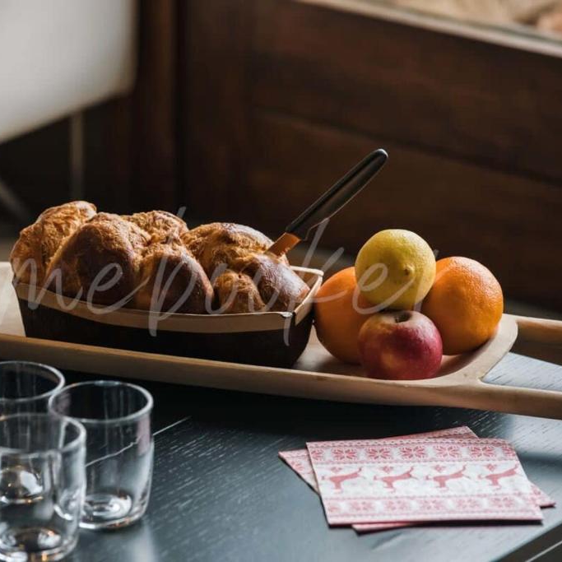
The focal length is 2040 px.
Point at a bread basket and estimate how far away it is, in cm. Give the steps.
Position in the image: (174, 327)
Edge pixels: (22, 320), (308, 336)
Size in the image = sqrt((308 - 22)^2 + (336 - 320)^2) = 286 px
Real size: about 22.2 cm
Distance = focal length * real size / size in the image = 2040 * 22.2 / 286 = 158.3 cm
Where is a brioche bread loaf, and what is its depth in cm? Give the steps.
Position in the image: (155, 262)
Edge pixels: (16, 244), (306, 287)
Size in the image = sqrt((306 - 16)^2 + (287 - 244)^2) = 293 px
Real size: about 22.9 cm
Distance = focal length * real size / size in the image = 2040 * 22.9 / 293 = 159.4 cm
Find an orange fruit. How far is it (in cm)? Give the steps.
Position in the image: (341, 315)
Edge pixels: (341, 271), (341, 359)
Size in the image = 359 - 271 = 88 px
Real size: about 7.1 cm
Distance = focal length * real size / size in the image = 2040 * 7.1 / 88 = 164.6 cm
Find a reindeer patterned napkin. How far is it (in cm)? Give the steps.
Position in the image: (462, 430)
Edge pixels: (279, 456), (555, 503)
Size in the image = sqrt((555 - 279)^2 + (503 - 456)^2) = 280 px
Real size: about 20.1 cm
Distance = focal length * real size / size in the image = 2040 * 20.1 / 280 = 146.4 cm
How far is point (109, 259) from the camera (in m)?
1.59
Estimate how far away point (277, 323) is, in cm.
156.6
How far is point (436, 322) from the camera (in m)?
1.60
